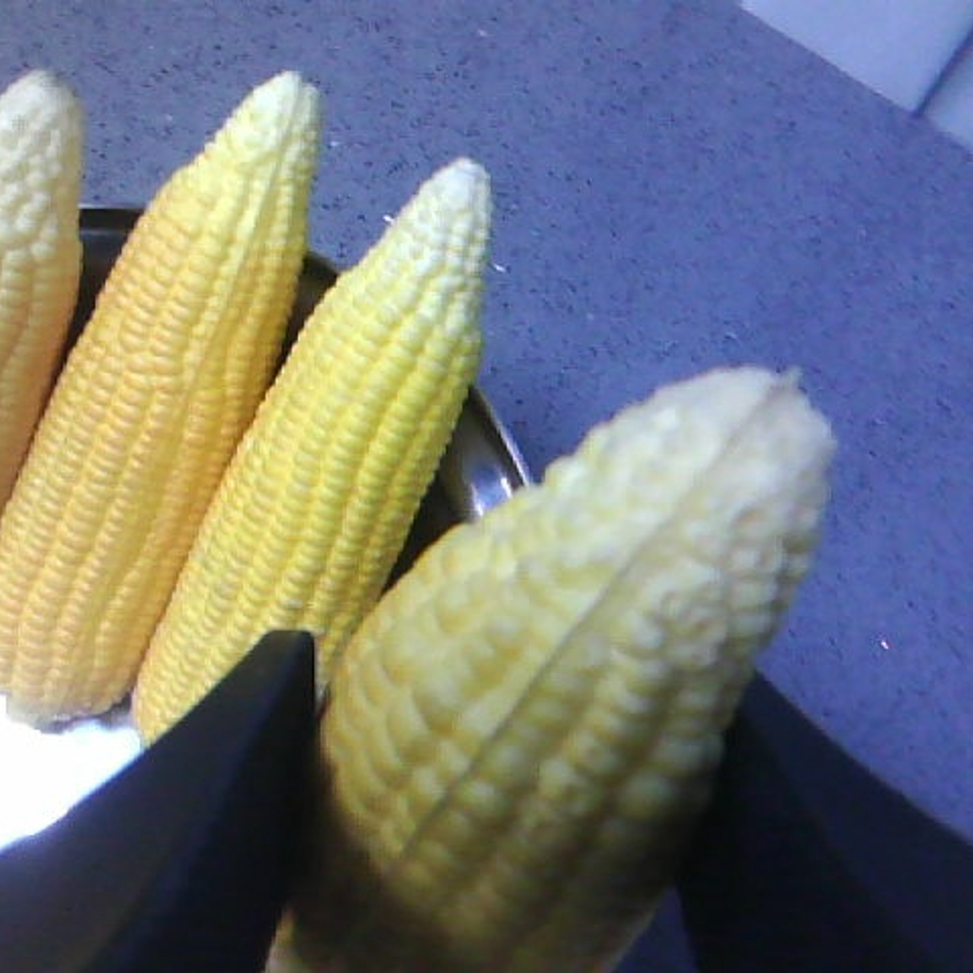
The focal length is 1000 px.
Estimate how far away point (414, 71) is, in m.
0.47
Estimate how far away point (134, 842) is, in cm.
7.4
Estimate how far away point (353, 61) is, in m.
0.47
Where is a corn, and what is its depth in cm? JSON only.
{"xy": [169, 365], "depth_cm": 23.7}
